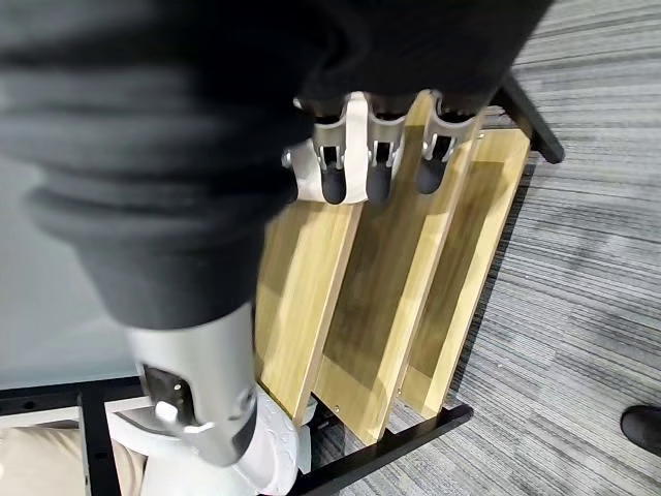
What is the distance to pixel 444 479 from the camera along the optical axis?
686 millimetres

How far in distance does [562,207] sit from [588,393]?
1.051 feet

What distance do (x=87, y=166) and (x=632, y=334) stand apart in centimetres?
70.5

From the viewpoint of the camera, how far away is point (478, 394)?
0.66 m

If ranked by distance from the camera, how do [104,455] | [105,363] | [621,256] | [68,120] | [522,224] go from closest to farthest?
[68,120] < [104,455] < [105,363] < [621,256] < [522,224]

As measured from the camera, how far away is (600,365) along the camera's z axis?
526mm

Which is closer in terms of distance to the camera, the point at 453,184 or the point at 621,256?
the point at 453,184

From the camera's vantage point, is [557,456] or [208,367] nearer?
[208,367]

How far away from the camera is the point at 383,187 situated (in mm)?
182

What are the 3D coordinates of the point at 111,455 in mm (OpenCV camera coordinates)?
(-215, 200, 338)

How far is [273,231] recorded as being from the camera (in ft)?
1.52

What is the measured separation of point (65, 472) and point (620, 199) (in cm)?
127.0

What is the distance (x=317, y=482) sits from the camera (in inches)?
14.95

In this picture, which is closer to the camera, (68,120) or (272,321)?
(68,120)

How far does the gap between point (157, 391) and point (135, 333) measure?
0.052 ft

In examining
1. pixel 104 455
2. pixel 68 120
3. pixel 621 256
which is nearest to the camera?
pixel 68 120

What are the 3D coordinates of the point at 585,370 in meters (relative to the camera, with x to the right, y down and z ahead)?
(0.446, 0.177, 0.540)

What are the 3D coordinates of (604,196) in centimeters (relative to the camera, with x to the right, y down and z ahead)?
(48.5, -11.3, 54.7)

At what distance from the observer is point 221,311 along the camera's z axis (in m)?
0.06

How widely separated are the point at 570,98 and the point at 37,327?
0.90m

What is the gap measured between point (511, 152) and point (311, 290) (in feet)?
1.47

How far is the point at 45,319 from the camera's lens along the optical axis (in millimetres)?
373

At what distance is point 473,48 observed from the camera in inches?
2.51
